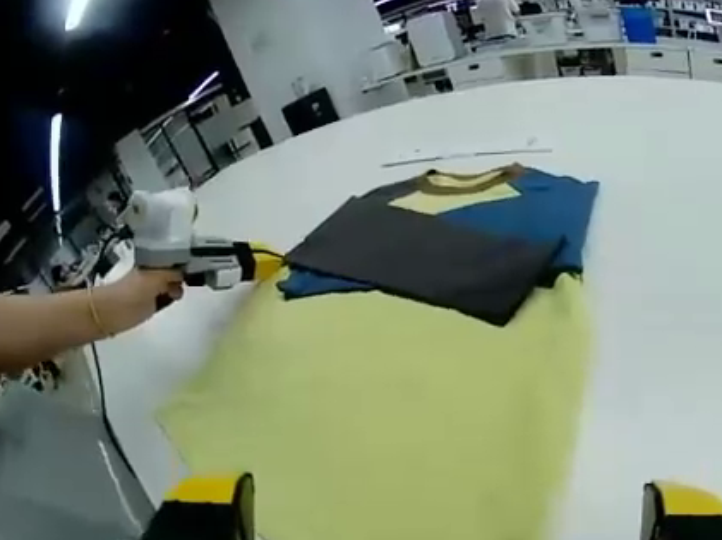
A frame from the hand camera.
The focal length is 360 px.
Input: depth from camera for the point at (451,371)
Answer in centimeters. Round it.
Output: 21 centimeters.
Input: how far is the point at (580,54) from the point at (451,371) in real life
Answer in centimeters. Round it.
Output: 490 centimeters.
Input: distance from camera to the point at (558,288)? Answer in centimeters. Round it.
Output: 22 centimeters.
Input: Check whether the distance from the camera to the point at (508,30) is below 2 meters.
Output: No.
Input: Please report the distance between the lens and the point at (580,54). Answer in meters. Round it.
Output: 3.31 meters.
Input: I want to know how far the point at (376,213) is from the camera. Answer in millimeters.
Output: 442 millimeters.
